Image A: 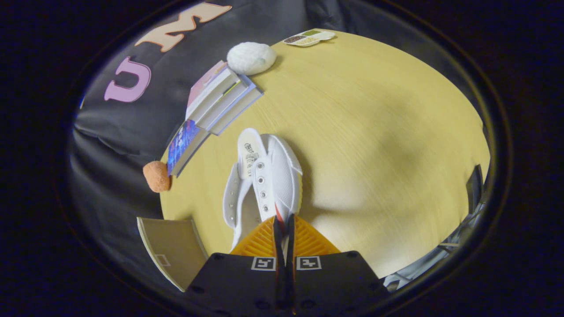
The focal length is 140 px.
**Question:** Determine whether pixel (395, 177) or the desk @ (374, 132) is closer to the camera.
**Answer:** Pixel (395, 177), by the look of it.

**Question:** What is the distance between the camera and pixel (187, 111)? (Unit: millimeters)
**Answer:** Approximately 287 millimetres.

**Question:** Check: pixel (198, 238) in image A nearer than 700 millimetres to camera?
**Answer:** yes

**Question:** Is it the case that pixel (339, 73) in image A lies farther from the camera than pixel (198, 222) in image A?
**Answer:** no

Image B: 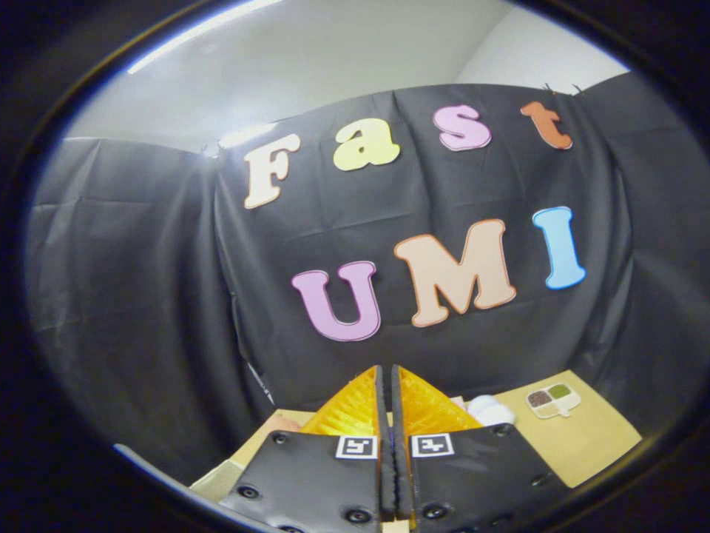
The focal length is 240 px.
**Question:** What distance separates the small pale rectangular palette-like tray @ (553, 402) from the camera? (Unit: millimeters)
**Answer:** It's 391 millimetres away.

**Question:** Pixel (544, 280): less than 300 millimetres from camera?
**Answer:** no

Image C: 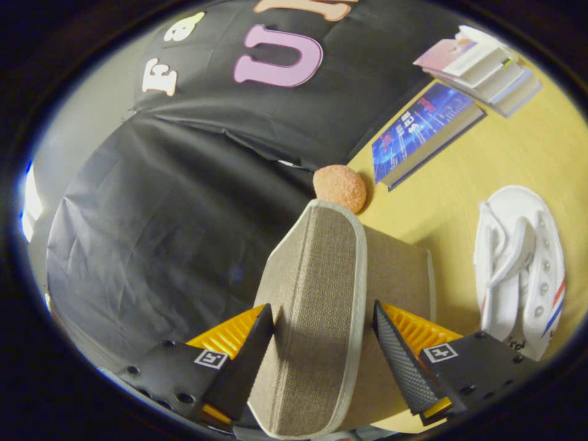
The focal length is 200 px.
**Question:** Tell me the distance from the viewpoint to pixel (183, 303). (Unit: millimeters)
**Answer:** It's 570 millimetres away.

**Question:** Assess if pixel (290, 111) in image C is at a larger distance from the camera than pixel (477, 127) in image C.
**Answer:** yes

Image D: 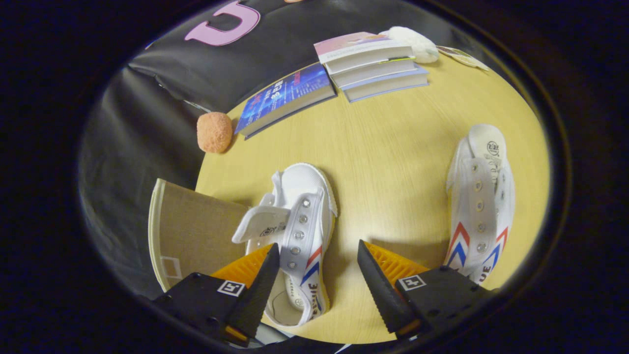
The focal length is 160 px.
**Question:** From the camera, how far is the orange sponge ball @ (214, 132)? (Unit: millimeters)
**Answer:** About 367 millimetres from the camera.

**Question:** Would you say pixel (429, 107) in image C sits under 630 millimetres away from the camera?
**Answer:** yes

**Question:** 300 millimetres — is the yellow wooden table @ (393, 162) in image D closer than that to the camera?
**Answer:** yes

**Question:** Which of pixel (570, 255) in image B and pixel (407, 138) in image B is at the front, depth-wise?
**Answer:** Pixel (570, 255) in image B, I think.

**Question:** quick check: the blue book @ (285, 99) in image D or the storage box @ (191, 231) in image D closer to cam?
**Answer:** The storage box is nearer.

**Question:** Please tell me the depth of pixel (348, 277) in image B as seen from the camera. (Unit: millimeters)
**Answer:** It's 809 millimetres away.

